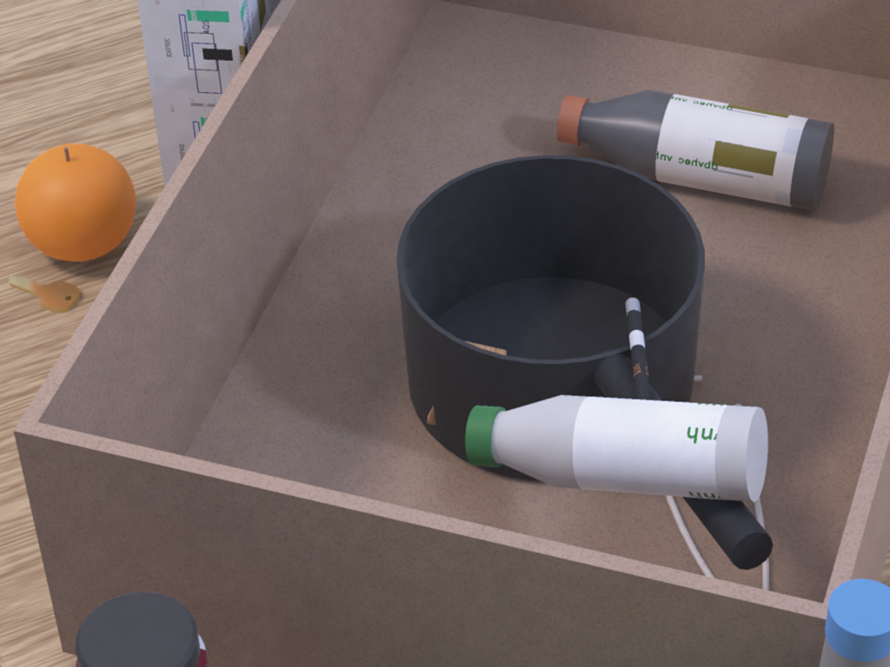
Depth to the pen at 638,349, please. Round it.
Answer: 1.3 m
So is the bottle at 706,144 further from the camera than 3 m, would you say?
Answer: no
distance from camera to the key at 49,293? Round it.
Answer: 1.5 m
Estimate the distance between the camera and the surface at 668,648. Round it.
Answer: 1.1 m
